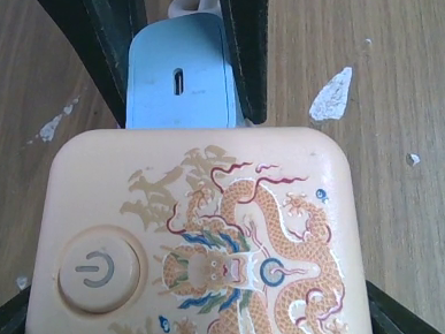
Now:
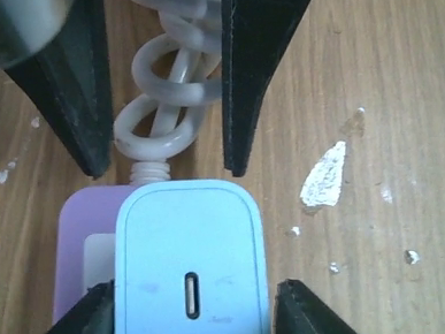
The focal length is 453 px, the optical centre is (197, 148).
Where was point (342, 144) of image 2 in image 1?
[348, 69]
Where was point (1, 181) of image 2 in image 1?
[68, 112]
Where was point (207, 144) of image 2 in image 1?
hidden
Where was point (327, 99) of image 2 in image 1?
[336, 34]
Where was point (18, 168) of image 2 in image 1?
[80, 103]
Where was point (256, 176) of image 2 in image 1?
[271, 99]
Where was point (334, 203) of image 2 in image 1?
[339, 117]
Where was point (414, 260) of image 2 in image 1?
[415, 162]
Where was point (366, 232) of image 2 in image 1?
[369, 139]
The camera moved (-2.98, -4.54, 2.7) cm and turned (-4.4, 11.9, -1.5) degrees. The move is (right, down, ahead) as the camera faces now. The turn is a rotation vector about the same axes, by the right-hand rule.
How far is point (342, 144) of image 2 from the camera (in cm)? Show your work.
In image 1: (348, 69)
Lens distortion: small
Without the rotation = (348, 69) rotated by (4.4, -11.9, 1.5) degrees = (253, 40)
Parallax in y = 40 - 144 = -104 px
Pixels from centre = 40 - 148 = -108 px
Depth = (focal length * move down - pixels from centre * move ahead) / parallax = (453 * (-4.54) - (-108) * 2.7) / (-104) = (-2056.62 - (-291.6)) / (-104) = -1765.02 / (-104) = 17.0 cm
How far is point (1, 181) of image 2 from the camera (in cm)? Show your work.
In image 1: (68, 112)
Lens distortion: small
Without the rotation = (68, 112) rotated by (4.4, -11.9, 1.5) degrees = (-42, 67)
Parallax in y = 67 - 181 = -114 px
Pixels from centre = 67 - 148 = -81 px
Depth = (focal length * move down - pixels from centre * move ahead) / parallax = (453 * (-4.54) - (-81) * 2.7) / (-114) = (-2056.62 - (-218.7)) / (-114) = -1837.92 / (-114) = 16.1 cm
